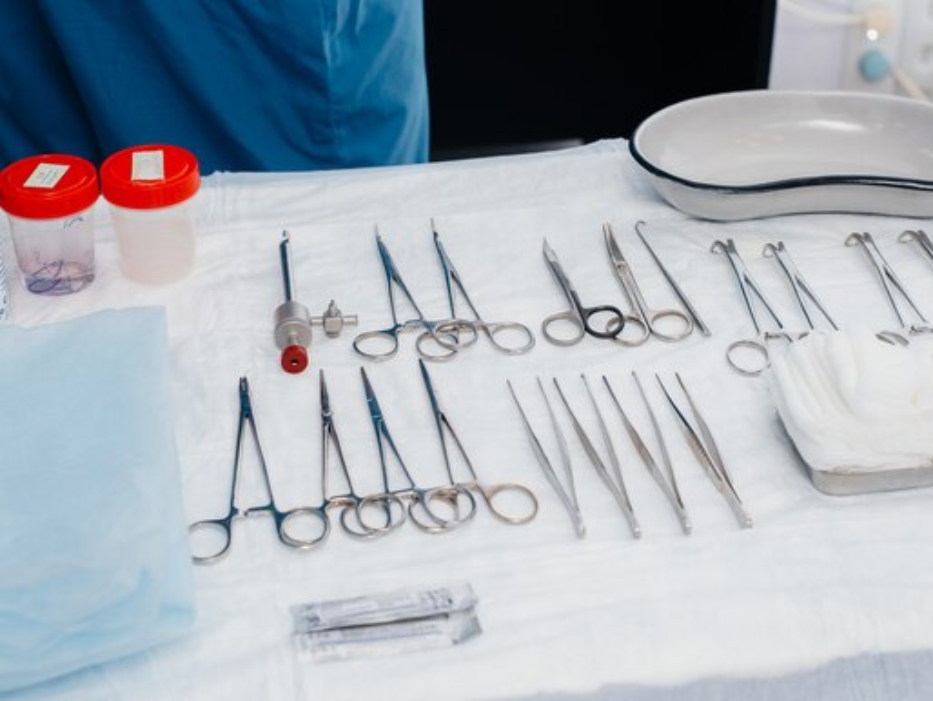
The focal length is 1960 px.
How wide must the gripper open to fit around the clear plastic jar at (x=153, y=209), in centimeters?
5.3 centimeters
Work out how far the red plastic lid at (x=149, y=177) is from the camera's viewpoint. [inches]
50.2 inches
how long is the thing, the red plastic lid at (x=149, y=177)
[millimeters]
64 millimeters
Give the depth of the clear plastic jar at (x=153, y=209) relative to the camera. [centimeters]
127.7 centimeters
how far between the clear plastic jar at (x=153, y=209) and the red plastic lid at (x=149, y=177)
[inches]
0.8 inches
